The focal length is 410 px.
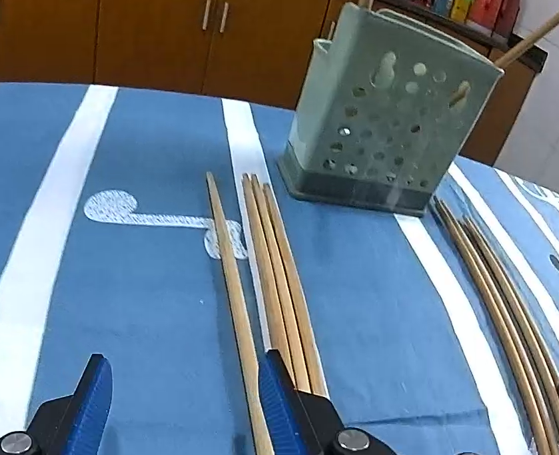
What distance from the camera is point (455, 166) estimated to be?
47.6 centimetres

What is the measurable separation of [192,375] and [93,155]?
0.607 feet

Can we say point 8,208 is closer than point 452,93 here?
Yes

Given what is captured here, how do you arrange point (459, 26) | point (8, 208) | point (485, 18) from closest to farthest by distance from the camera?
1. point (8, 208)
2. point (459, 26)
3. point (485, 18)

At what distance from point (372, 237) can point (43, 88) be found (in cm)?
32.6

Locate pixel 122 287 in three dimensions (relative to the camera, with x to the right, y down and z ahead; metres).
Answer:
(-0.077, 0.030, 0.193)

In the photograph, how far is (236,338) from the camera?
192mm

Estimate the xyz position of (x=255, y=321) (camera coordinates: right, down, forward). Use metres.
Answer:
(-0.011, 0.047, 0.204)

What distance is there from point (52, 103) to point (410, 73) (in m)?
0.295

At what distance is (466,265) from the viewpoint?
1.018ft

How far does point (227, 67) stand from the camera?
137.3 centimetres

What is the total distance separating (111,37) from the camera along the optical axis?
1178 millimetres

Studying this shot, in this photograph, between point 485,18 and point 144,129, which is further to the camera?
point 485,18

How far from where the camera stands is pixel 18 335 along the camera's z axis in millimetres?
152

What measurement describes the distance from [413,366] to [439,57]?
0.629 ft

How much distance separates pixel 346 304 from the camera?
0.234 metres

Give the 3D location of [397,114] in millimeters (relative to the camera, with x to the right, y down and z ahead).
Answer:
(85, -78, 273)

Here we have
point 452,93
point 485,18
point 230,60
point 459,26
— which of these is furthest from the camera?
point 485,18

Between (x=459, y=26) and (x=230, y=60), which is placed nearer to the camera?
(x=230, y=60)

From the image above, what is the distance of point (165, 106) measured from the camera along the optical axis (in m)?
0.362

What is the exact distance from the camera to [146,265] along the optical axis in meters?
0.210

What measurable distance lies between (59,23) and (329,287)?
4.304 ft

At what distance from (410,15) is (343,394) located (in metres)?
1.592
